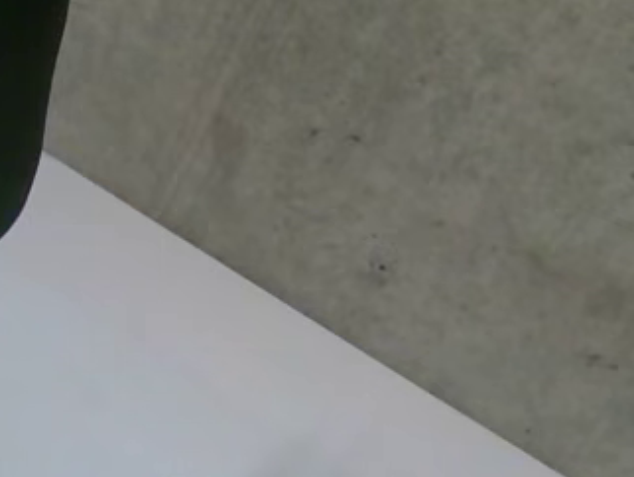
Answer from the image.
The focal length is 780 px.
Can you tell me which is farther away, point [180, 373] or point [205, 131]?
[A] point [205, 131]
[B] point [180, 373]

[A]

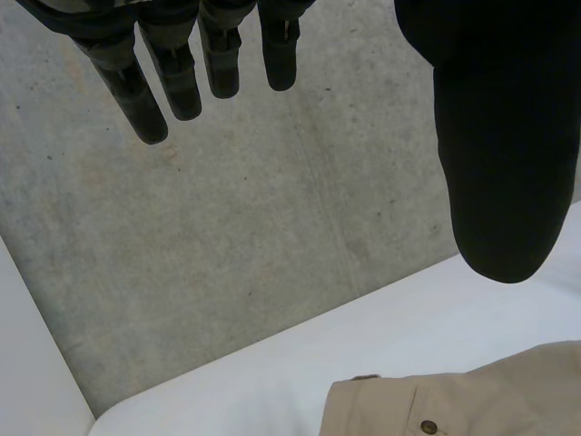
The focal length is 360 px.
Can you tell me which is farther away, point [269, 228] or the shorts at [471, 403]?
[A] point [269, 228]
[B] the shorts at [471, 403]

[A]

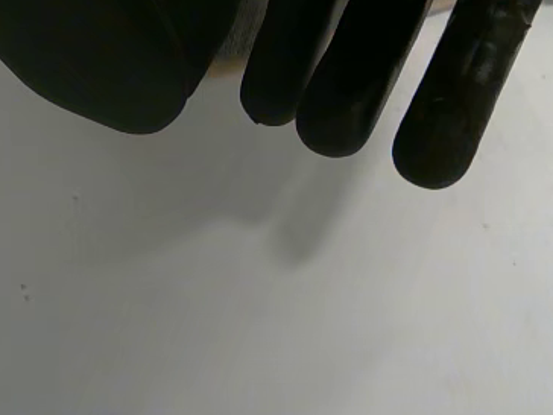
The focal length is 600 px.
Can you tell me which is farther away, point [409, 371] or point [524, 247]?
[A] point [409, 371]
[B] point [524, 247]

[B]

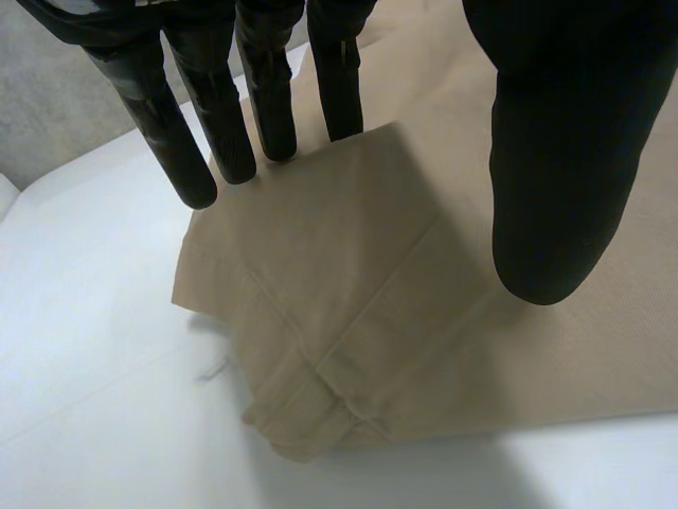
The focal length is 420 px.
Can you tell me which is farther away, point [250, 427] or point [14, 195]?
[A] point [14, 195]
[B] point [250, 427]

[A]

